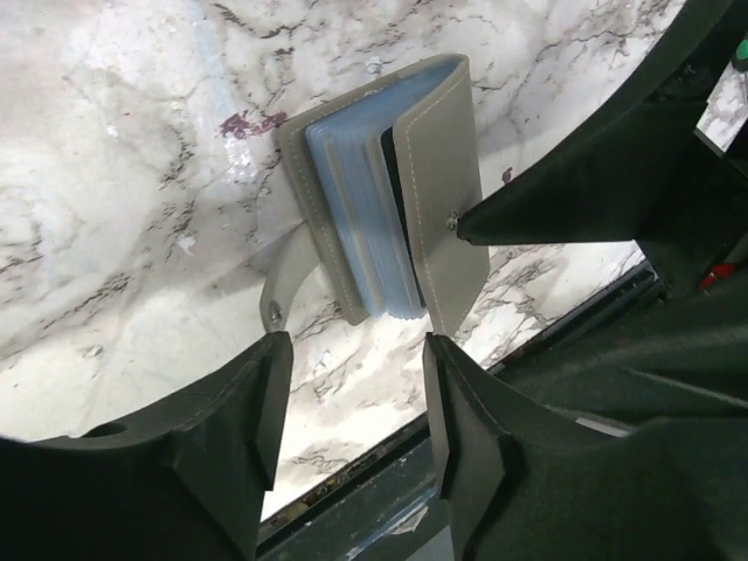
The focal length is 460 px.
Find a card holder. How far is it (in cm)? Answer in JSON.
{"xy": [429, 145], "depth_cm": 16.0}
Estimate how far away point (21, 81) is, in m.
0.126
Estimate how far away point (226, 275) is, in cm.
18.5
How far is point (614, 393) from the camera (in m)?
0.127
